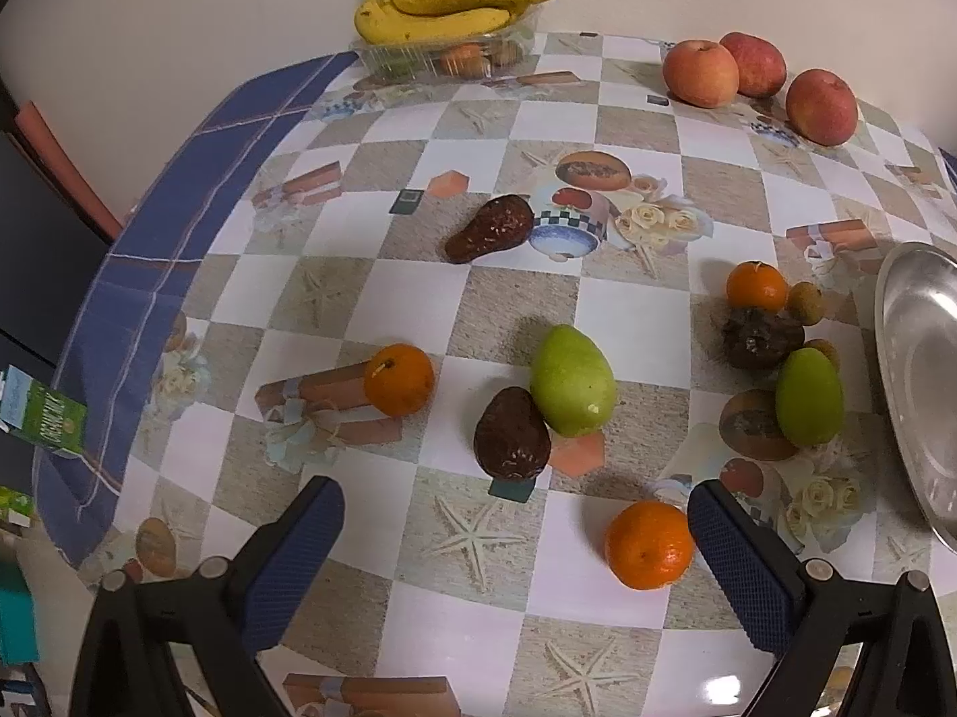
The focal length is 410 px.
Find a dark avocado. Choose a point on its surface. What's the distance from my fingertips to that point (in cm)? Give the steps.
Where the fingertips would meet: at (511, 465), depth ≈ 13.1 cm
Dark avocado: at (511, 442), depth ≈ 17.1 cm
Forward = object depth - fingertip depth = 17.1 - 13.1 = 4.0 cm
Right of the fingertips ≈ 0.0 cm
Down from the fingertips ≈ 0.1 cm
Total distance = √(forward² + right² + down²) = √(4.0² + 0.0² + 0.1²) = 4.0 cm
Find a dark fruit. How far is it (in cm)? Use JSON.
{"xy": [761, 338], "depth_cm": 17.5}
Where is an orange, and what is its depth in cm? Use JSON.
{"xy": [650, 545], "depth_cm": 14.5}
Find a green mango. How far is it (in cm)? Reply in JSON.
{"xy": [573, 380], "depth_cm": 17.4}
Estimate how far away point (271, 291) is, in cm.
25.6
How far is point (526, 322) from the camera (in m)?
0.227
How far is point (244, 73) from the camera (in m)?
0.451
